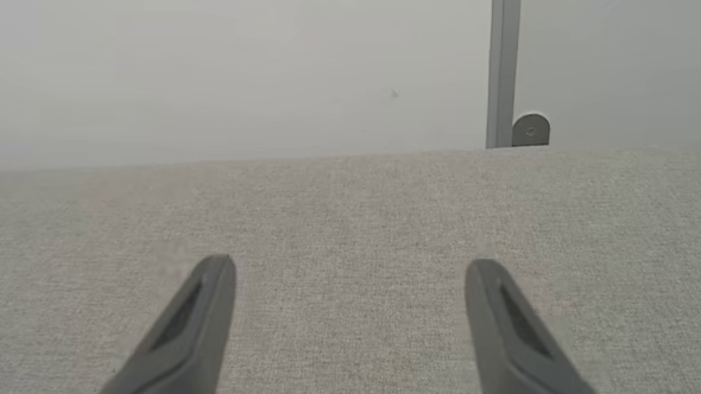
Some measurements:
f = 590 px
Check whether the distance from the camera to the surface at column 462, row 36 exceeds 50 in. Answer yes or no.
no

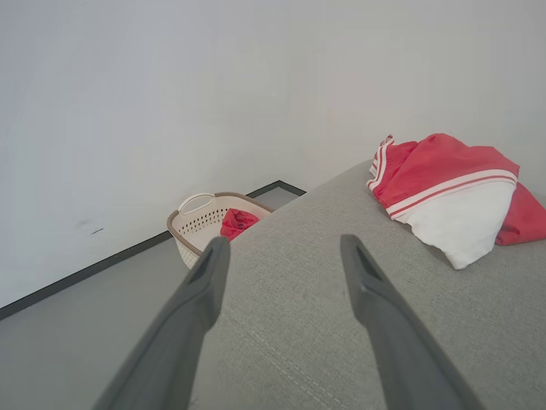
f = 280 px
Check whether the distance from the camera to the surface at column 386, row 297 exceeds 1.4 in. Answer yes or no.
yes

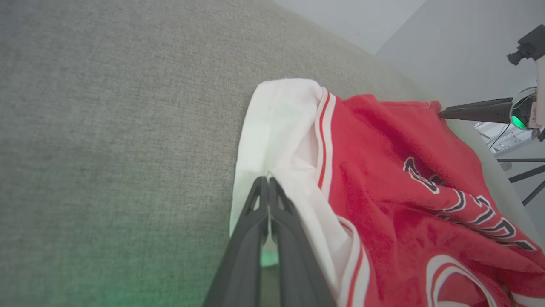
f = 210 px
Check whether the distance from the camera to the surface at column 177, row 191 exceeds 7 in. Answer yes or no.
no

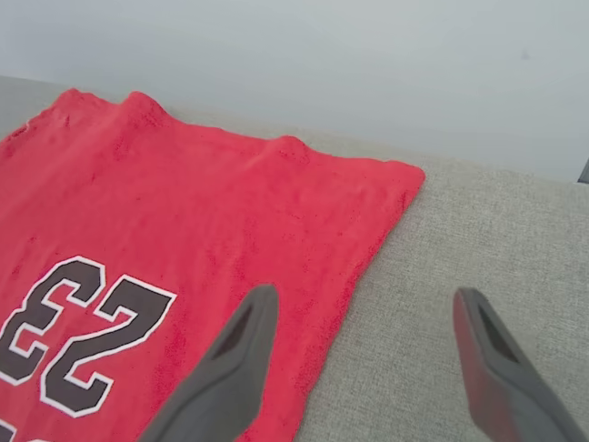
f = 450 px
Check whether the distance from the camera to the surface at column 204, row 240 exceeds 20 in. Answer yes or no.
no

